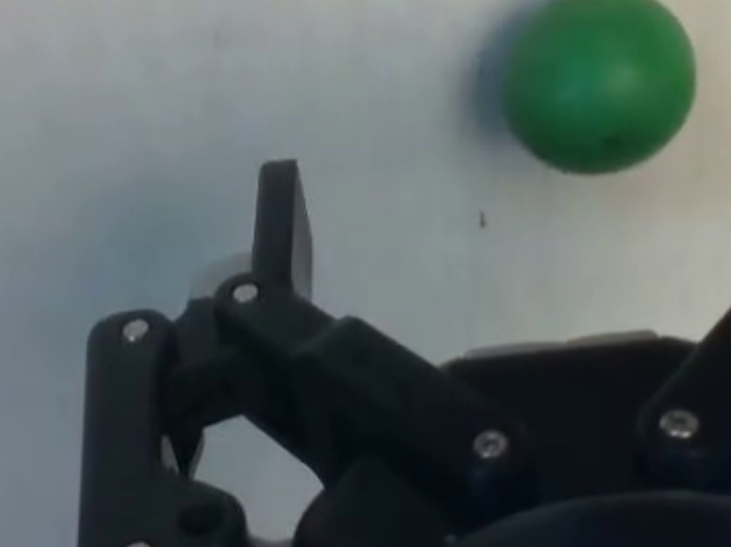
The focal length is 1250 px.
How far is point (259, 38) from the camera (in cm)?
31.1
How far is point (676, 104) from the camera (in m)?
0.28
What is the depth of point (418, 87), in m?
0.32
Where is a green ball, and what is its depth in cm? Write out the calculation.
Position in the image: (599, 71)
Edges: (504, 79), (694, 79)
Size in the image = 694 - 504 = 190 px
Actual size ≈ 4.2 cm
Distance from the camera = focal length × actual size / size in the image = 1250 × 4.2 / 190 = 27.6 cm
